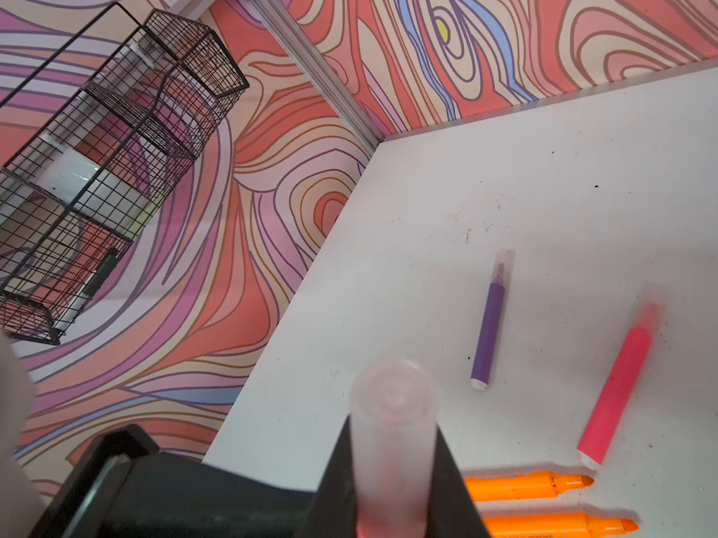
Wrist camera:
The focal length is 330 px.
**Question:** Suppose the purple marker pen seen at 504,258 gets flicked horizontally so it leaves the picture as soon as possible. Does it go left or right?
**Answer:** Right.

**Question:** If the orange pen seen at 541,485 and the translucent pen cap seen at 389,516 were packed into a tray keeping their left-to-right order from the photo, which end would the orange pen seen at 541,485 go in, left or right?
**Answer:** Right.

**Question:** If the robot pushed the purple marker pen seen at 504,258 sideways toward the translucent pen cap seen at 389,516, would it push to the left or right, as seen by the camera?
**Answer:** Left.

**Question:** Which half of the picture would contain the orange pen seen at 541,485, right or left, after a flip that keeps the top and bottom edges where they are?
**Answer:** Left.

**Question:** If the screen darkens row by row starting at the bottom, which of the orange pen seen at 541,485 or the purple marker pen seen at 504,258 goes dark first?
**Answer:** The orange pen.

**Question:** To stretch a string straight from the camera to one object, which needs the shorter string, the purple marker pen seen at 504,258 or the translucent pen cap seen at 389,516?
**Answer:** The translucent pen cap.

